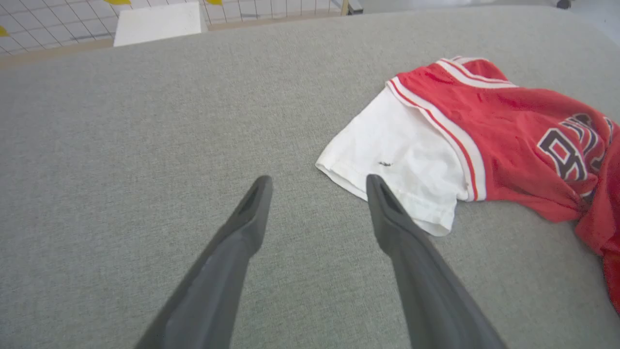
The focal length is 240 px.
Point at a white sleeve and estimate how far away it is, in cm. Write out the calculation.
Position in the image: (388, 144)
Opposite edges: (348, 125), (455, 204)
Apparent span = √((455 − 348)² + (204 − 125)²) = 133 px
Real span ≈ 11.5 cm
Distance = focal length × real span / apparent span = 240 × 11.5 / 133 = 20.8 cm
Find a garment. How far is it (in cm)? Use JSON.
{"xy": [466, 137], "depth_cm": 20.1}
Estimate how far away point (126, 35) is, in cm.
60.2
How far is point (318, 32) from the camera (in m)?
0.309
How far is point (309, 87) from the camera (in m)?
0.254
